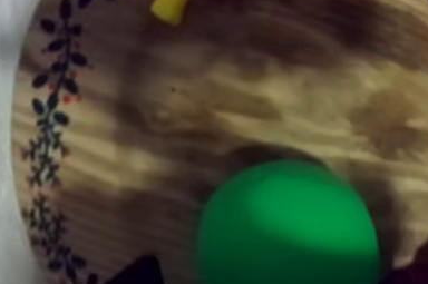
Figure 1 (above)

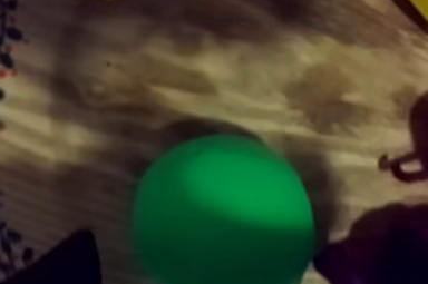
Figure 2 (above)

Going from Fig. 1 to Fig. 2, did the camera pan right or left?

right

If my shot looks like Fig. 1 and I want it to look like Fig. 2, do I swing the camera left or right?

right

